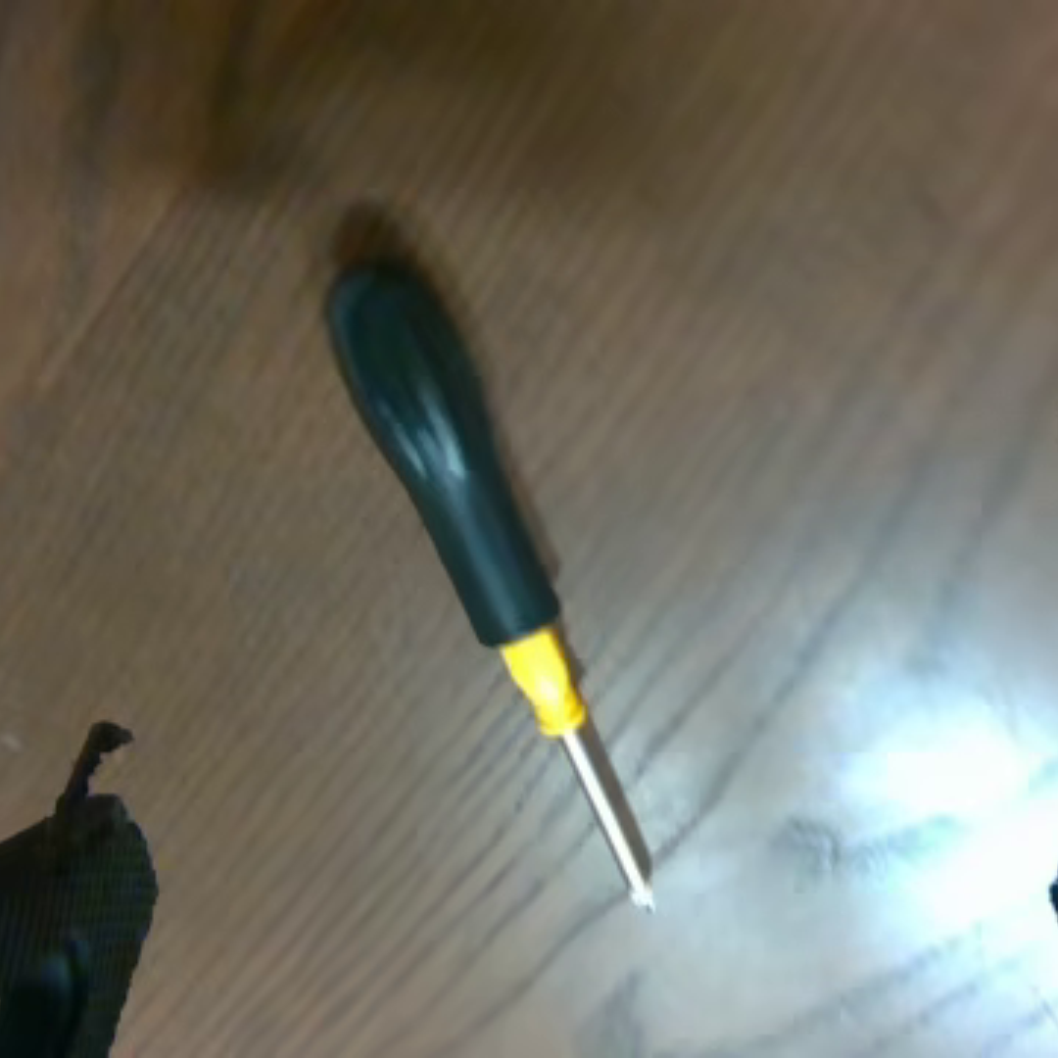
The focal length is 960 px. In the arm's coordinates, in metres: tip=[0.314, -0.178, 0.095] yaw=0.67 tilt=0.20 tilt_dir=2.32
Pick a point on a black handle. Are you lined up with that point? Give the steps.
Black handle: at (401, 348)
Going straight down, the gripper lands at: (608, 573)
Error right in the picture ≈ -0.038 m
Error up in the picture ≈ 0.048 m
Picture right, in the arm's axes = (cos(yaw), sin(yaw)) = (cos(0.67), sin(0.67)) = (0.784, 0.621)
Picture up, in the arm's axes = (-sin(yaw), cos(yaw)) = (-0.621, 0.784)
Move = error right * picture right + error up * picture up = -0.038 * (0.784, 0.621) + 0.048 * (-0.621, 0.784) = (-0.060, 0.014) m
New position = tip + move = (0.314, -0.178) + (-0.060, 0.014) = (0.254, -0.164) m
Length of the move = sqrt((-0.060)^2 + 0.014^2) = 0.062 m
Lined up (within 0.02 m)? 0.062 >= 0.02, so no
